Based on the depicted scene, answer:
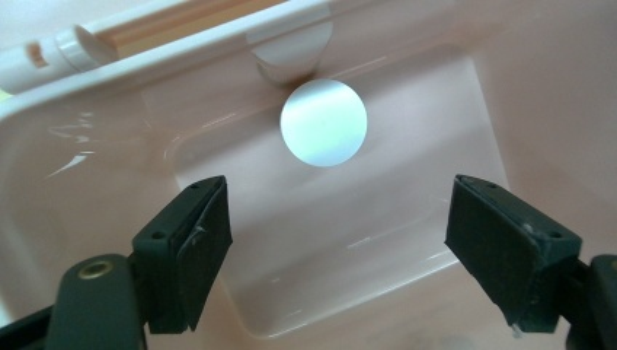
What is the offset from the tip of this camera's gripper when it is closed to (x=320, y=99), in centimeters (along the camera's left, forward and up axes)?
(0.4, 3.0, 4.1)

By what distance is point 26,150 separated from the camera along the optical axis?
8.0cm

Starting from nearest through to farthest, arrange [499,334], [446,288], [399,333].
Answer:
[499,334], [399,333], [446,288]

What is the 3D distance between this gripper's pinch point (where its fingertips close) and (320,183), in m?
0.091

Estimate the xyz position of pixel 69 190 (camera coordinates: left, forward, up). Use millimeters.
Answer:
(78, 101, -5)

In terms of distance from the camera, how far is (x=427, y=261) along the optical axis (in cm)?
21.9

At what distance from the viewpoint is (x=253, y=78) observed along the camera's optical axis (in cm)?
15.5

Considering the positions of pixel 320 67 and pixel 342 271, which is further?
pixel 342 271

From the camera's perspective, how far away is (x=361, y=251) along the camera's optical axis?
0.701 feet

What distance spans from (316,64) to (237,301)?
15.8 centimetres

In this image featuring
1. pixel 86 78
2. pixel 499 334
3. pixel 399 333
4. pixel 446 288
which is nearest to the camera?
pixel 86 78

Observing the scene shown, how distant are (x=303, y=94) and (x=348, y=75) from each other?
0.066 metres

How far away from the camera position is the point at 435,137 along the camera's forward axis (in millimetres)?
208

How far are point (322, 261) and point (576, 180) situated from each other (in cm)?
15.2

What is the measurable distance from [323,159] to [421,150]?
91 millimetres

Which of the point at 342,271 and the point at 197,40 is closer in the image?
the point at 197,40

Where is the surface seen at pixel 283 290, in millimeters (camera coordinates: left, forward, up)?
(17, 212, -78)

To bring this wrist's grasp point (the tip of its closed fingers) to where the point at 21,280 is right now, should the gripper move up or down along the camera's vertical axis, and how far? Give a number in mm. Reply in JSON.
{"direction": "down", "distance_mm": 19}

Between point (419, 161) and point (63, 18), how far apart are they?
0.746 ft

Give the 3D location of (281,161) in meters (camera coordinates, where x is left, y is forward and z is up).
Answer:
(0.017, 0.200, 0.009)

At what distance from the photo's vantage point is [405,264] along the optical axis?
0.218 meters

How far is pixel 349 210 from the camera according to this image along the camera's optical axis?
0.686ft

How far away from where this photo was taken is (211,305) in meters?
0.191

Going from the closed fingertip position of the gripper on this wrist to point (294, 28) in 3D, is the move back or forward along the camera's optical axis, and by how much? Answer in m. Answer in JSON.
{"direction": "back", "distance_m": 0.033}

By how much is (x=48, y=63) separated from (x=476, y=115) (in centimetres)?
21.9

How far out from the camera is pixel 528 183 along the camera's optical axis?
200 mm
